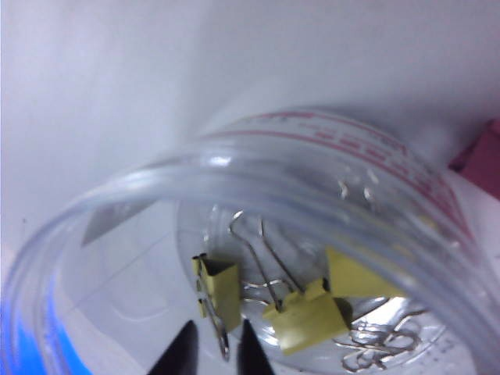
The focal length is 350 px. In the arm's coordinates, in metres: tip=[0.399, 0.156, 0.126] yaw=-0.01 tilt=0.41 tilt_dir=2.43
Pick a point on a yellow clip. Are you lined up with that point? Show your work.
Yellow clip: at (309, 319)
Spot straight below the gripper: (260, 265)
Error right in the image ≈ 0.020 m
Error up in the image ≈ -0.012 m
Image right, in the arm's axes = (cos(yaw), sin(yaw)) = (cos(-0.01), sin(-0.01)) = (1.000, -0.010)
Image up, in the arm's axes = (-sin(yaw), cos(yaw)) = (0.010, 1.000)
Move = error right · image right + error up · image up = 0.020 · (1.000, -0.010) + (-0.012) · (0.010, 1.000) = (0.020, -0.012) m
Target = tip + move = (0.399, 0.156) + (0.020, -0.012) = (0.419, 0.144) m
Distance to move = √(0.020² + (-0.012)²) = 0.023 m
Lined up (within 0.02 m)? 0.023 ≥ 0.02, so no
